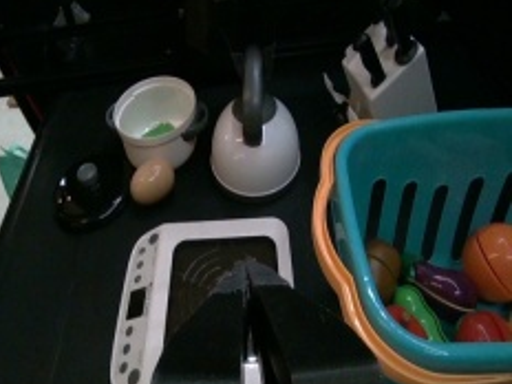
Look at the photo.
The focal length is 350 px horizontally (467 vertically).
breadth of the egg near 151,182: 2.1 inches
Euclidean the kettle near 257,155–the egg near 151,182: 5.3 inches
